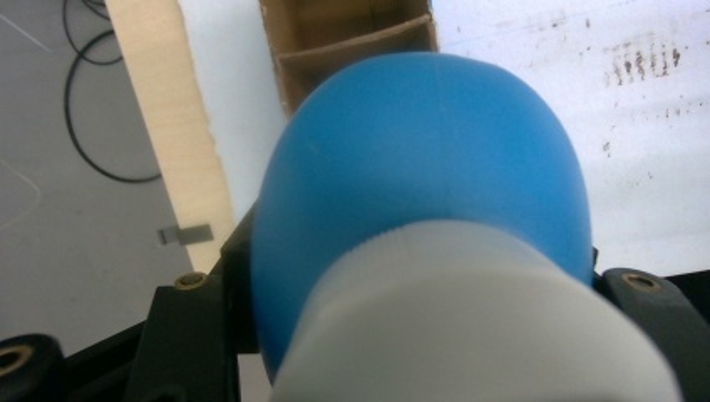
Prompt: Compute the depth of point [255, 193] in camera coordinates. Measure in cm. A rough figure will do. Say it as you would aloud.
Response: Forty-two centimetres.

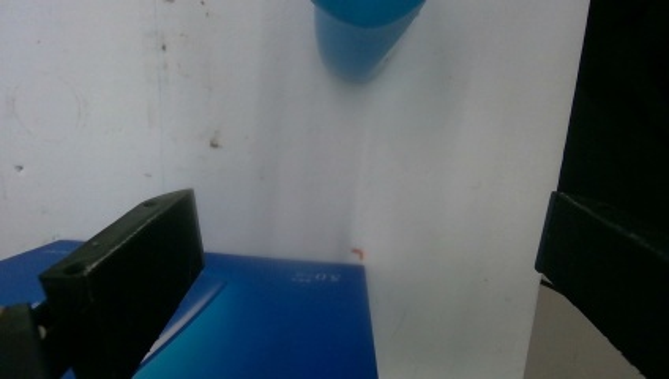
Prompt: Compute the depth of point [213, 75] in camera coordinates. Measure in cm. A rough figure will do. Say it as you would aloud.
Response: Twenty-four centimetres.

